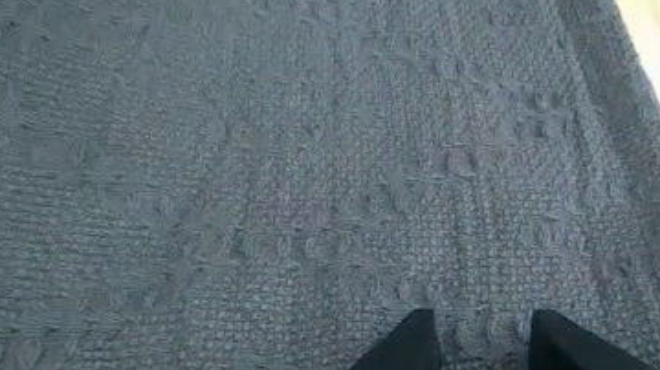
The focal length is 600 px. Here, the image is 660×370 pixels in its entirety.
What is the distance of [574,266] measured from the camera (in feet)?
0.381

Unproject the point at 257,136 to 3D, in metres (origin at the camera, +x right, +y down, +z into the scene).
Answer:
(-0.016, -0.011, 0.145)

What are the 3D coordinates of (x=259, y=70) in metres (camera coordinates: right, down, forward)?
(-0.017, -0.028, 0.158)

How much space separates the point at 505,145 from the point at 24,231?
4.13 inches

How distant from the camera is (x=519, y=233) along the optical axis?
0.401 feet

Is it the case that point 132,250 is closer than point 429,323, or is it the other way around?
point 429,323

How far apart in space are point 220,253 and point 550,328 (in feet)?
0.222

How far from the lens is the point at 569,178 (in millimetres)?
129

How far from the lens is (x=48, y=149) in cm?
14.7

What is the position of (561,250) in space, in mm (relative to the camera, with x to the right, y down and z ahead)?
(49, 14, 119)

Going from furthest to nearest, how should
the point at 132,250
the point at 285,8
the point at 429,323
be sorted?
1. the point at 285,8
2. the point at 132,250
3. the point at 429,323

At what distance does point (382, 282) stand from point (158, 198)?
5.2cm

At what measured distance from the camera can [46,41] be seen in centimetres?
16.8

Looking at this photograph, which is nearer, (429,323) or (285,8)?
(429,323)

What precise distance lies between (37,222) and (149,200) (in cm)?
2.2

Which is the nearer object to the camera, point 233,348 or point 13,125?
point 233,348

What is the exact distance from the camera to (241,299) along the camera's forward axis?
0.118m

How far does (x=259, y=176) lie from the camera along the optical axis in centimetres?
13.7

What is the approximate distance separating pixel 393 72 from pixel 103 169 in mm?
71

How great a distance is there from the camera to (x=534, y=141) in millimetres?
137

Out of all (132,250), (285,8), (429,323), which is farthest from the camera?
(285,8)

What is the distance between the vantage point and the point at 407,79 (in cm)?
15.3

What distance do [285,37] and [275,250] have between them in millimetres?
65
